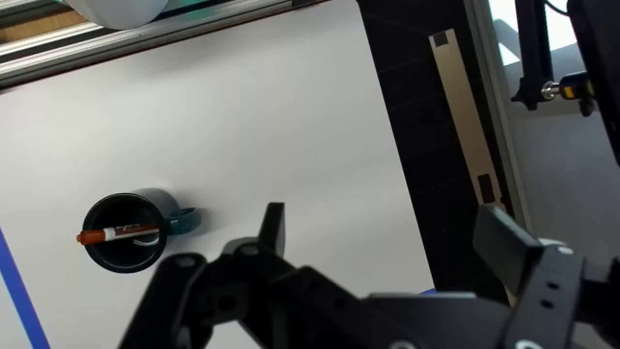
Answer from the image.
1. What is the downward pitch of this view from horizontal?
Approximately 82 deg.
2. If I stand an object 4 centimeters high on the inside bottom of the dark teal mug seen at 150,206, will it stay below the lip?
Yes.
